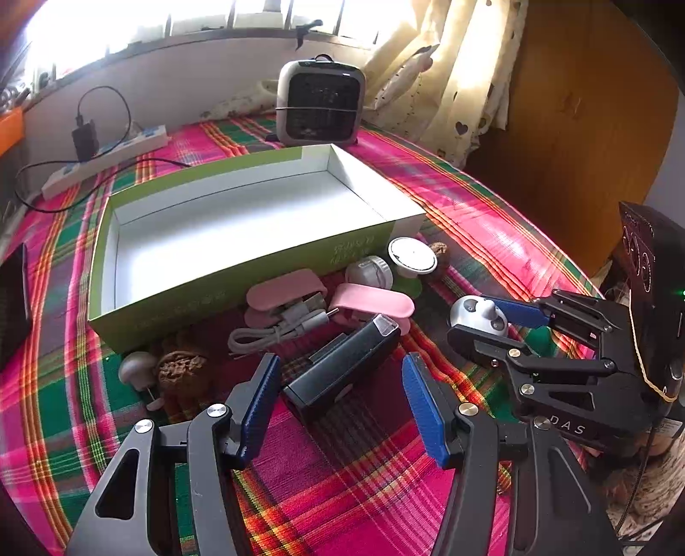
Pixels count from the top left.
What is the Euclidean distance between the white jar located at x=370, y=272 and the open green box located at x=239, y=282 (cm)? 7.6 centimeters
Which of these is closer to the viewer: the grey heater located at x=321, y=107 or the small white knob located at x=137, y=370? the small white knob
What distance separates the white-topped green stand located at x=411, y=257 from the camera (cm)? 16.2 centimeters
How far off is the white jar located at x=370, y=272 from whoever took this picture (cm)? 15.7 centimeters
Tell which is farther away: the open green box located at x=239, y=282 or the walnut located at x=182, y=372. the open green box
